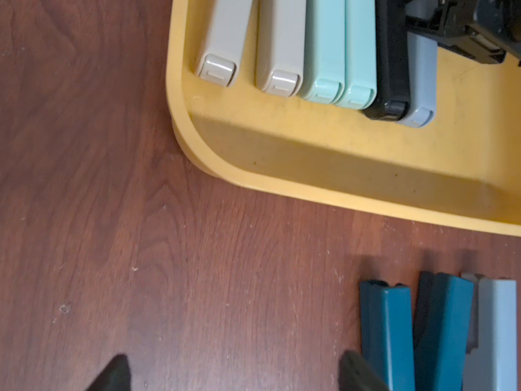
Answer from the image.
You point straight at the slim mint green plastic bar at (356, 98) after moving 90 millimeters to the right and 16 millimeters up.
Measured along the approach axis, the fingertips are short of the slim mint green plastic bar at (356, 98) by 191 millimeters.
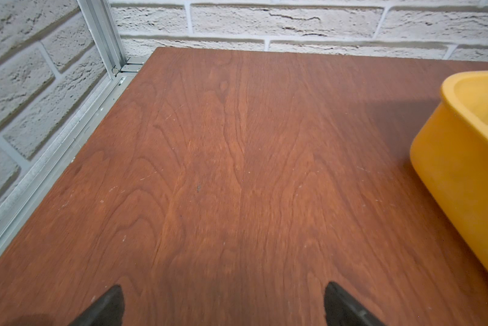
You point straight at the shallow yellow plastic tub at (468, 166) after moving 174 millimeters to the right and 24 millimeters up.
Measured along the approach axis, the fingertips are short of the shallow yellow plastic tub by 70 millimeters.
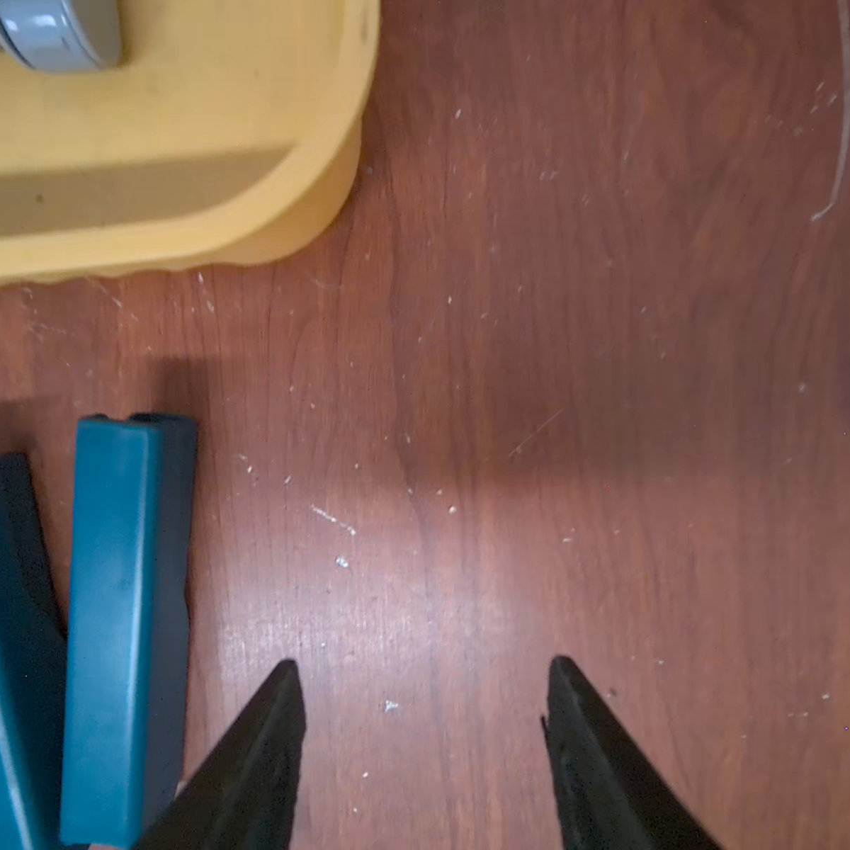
You point straight at the boxed teal bar at (137, 455) after moving 93 millimeters to the left and 12 millimeters up.
Measured along the approach axis, the fingertips are short of the boxed teal bar at (137, 455) by 65 millimeters.
